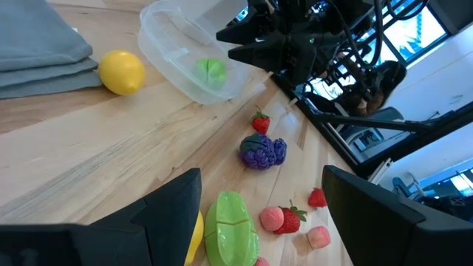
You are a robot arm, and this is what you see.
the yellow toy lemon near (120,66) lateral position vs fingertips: left: 4.9 inches
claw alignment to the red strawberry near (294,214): right: 2.4 inches / down: 5.8 inches
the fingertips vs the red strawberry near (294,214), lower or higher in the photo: higher
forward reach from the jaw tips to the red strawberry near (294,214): 6.3 inches
